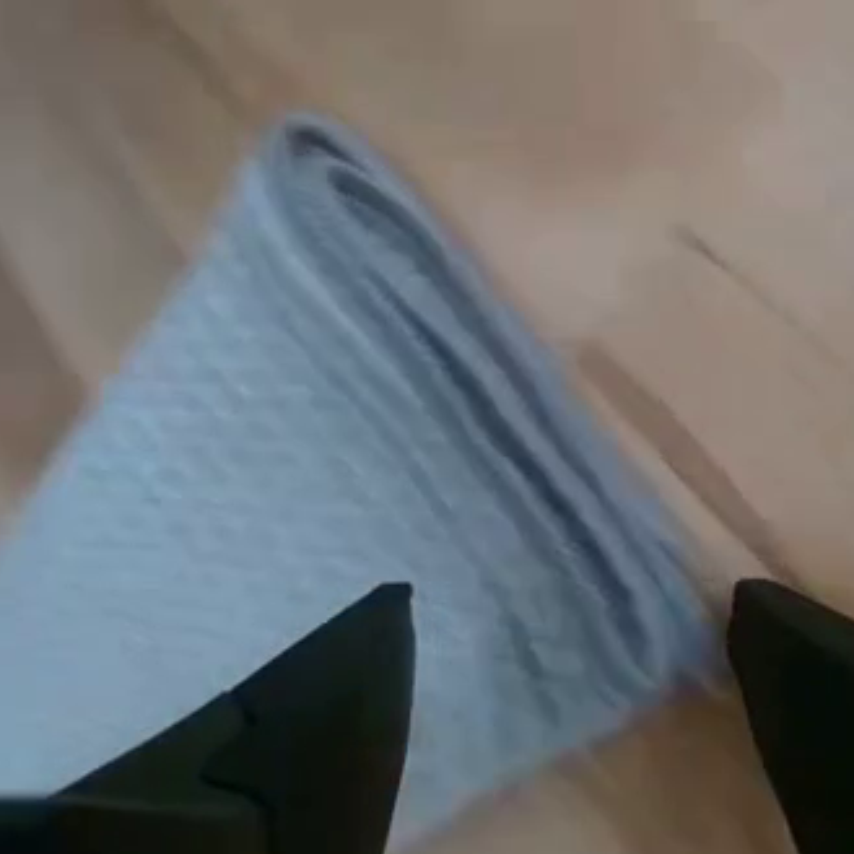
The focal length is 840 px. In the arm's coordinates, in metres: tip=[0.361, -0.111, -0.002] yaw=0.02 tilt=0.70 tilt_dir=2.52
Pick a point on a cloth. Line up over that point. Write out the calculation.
Cloth: at (341, 439)
Spot straight below the gripper: (605, 612)
Gap right in the picture ≈ -0.047 m
Gap up in the picture ≈ 0.025 m
Picture right, in the arm's axes = (cos(yaw), sin(yaw)) = (cos(0.02), sin(0.02)) = (1.000, 0.020)
Picture up, in the arm's axes = (-sin(yaw), cos(yaw)) = (-0.020, 1.000)
Move = gap right × picture right + gap up × picture up = -0.047 × (1.000, 0.020) + 0.025 × (-0.020, 1.000) = (-0.048, 0.024) m
New position = tip + move = (0.361, -0.111) + (-0.048, 0.024) = (0.313, -0.087) m
Distance to move = √((-0.048)² + 0.024²) = 0.054 m
Lined up already (within 0.02 m)? 0.054 ≥ 0.02, so no
